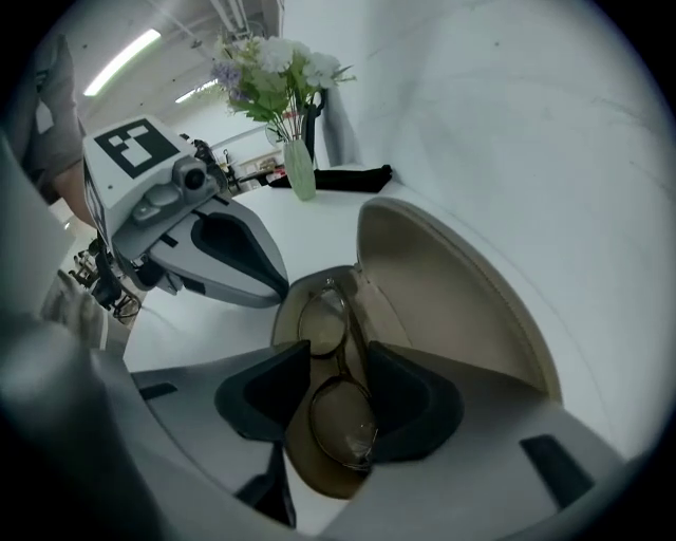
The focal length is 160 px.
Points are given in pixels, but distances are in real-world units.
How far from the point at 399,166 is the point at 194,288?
15.73 inches

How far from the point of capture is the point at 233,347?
0.130 metres

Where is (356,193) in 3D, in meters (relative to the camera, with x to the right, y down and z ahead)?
(0.037, -0.156, 0.320)

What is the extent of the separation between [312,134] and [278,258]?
649mm

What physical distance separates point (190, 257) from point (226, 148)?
480.7cm

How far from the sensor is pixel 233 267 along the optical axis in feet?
0.336

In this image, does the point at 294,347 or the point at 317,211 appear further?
the point at 317,211

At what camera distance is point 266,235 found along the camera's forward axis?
0.451 feet

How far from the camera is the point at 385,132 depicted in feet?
0.976

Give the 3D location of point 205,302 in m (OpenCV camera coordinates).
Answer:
(-0.178, 0.047, 0.174)

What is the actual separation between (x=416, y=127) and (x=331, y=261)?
283 mm

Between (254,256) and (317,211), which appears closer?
(254,256)

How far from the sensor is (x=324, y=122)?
0.622 meters

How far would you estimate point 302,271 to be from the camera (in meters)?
0.194

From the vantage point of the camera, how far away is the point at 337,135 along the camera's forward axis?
1.809 ft

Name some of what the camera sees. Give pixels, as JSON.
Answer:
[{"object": "glasses", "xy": [343, 424]}]

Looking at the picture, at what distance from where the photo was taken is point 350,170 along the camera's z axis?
391 mm

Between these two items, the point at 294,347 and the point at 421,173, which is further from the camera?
the point at 421,173
